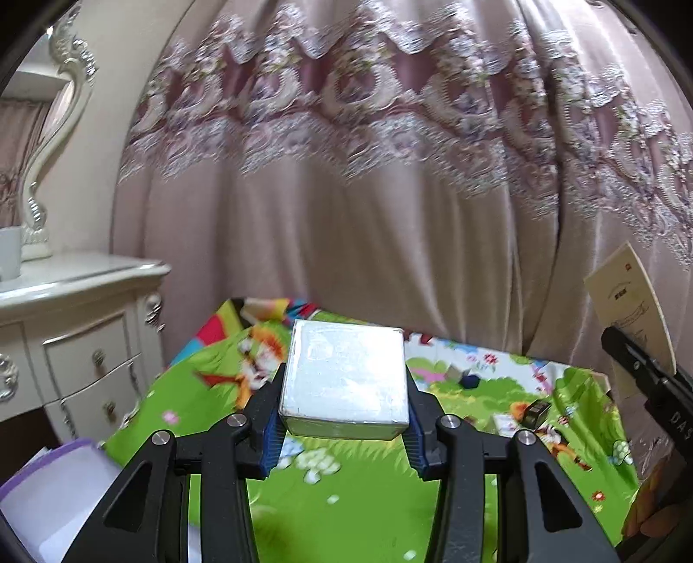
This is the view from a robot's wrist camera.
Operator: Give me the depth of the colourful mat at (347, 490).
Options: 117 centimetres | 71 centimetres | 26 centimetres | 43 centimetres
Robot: 26 centimetres
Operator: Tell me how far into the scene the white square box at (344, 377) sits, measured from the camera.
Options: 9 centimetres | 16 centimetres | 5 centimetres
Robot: 9 centimetres
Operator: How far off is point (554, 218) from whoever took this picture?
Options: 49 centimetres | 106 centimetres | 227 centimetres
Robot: 49 centimetres
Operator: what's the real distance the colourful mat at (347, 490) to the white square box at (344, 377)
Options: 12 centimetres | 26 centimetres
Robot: 26 centimetres
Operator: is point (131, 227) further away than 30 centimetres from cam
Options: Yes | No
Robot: Yes
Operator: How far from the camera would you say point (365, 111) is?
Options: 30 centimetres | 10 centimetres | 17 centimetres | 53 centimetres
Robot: 53 centimetres
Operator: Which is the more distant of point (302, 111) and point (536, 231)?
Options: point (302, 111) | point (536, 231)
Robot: point (302, 111)
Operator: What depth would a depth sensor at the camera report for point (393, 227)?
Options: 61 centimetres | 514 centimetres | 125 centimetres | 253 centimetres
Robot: 61 centimetres
